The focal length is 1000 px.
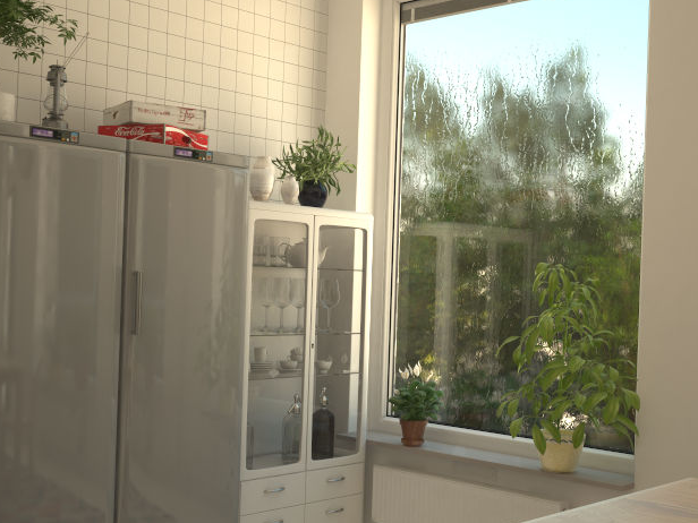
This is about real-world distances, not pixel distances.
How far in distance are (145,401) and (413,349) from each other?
1.54 meters

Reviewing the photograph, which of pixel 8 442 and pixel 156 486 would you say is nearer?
pixel 8 442

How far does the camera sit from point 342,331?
4567mm

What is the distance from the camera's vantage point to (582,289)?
3926 mm

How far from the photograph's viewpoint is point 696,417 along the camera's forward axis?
3.64 meters

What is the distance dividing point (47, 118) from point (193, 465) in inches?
58.4

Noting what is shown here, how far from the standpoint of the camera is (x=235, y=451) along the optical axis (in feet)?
13.3

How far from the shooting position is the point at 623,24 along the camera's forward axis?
4119mm

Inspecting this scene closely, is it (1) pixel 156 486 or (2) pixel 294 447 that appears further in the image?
(2) pixel 294 447

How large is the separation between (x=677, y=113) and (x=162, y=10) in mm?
2207

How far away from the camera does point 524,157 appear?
444 centimetres

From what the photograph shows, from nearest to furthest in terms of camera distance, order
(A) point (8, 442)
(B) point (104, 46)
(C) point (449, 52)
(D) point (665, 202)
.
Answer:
(A) point (8, 442), (D) point (665, 202), (B) point (104, 46), (C) point (449, 52)

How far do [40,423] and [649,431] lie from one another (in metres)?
2.22

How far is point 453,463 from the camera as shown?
4.43 m

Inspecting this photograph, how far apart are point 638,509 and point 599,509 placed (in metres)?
0.09

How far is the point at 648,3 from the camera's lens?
13.3 feet

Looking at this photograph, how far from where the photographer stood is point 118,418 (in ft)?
12.1

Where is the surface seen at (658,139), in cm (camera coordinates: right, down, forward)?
(118, -46, 379)

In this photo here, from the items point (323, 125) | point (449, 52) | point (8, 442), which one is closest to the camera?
point (8, 442)

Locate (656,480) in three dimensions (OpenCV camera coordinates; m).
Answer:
(1.17, 0.83, 3.74)

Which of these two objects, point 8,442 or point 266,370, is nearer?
point 8,442

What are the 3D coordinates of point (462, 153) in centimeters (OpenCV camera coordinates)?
(53, -51, 469)

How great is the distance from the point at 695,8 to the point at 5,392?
2810 millimetres
